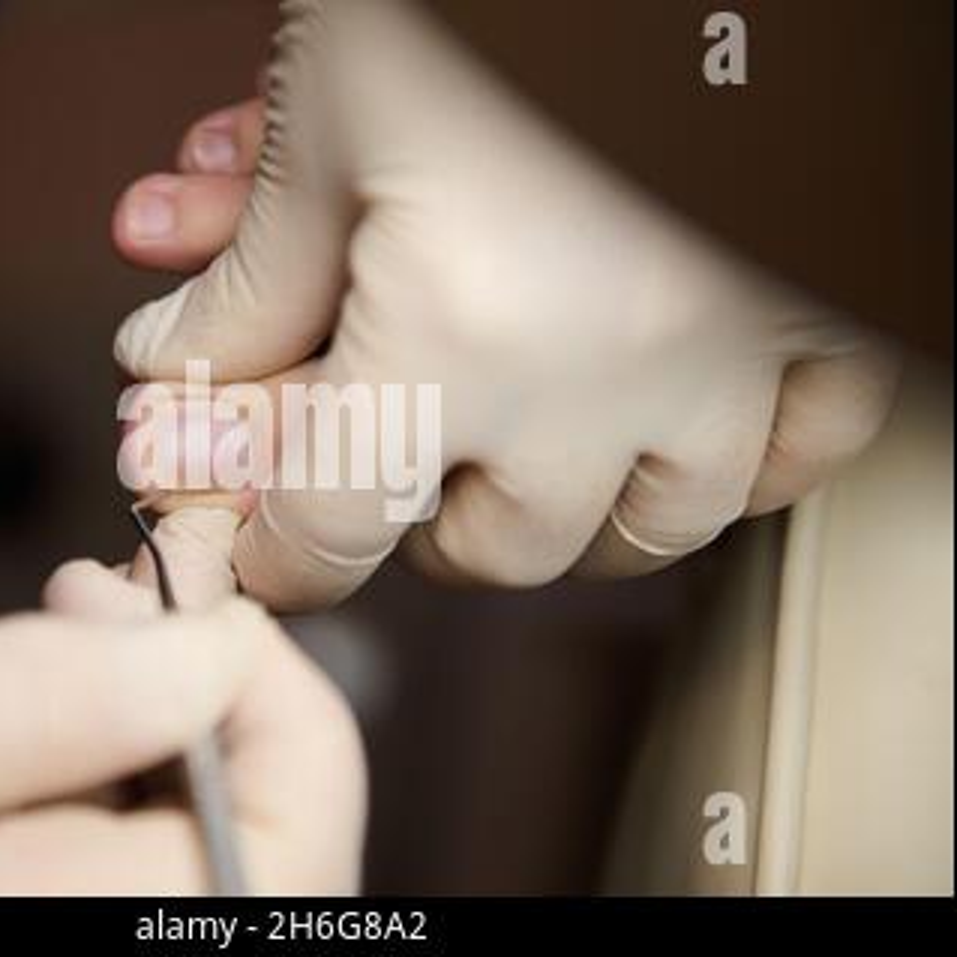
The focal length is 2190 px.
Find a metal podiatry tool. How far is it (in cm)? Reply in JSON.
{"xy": [202, 760], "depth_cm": 49.0}
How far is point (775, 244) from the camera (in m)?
0.574
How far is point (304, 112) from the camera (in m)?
0.570
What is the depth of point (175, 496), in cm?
59.9
